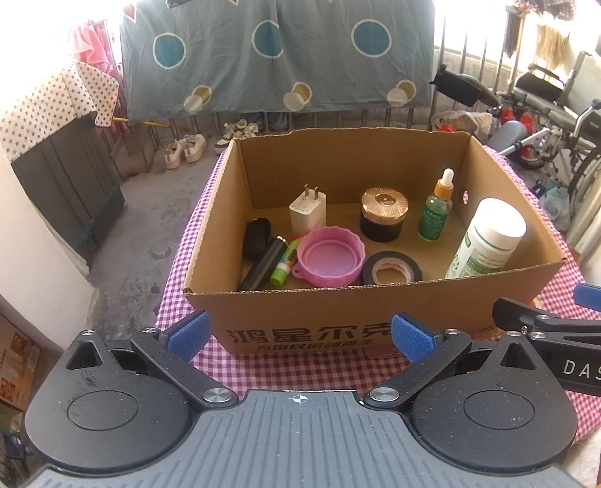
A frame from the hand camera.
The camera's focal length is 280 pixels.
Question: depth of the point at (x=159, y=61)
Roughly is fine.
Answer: approximately 111 centimetres

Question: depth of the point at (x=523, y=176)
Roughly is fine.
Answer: approximately 117 centimetres

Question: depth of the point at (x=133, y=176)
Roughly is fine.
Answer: approximately 135 centimetres

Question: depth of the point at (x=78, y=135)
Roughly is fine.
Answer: approximately 74 centimetres

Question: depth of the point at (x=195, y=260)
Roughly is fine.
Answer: approximately 18 centimetres

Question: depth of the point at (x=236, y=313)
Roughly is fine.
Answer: approximately 18 centimetres

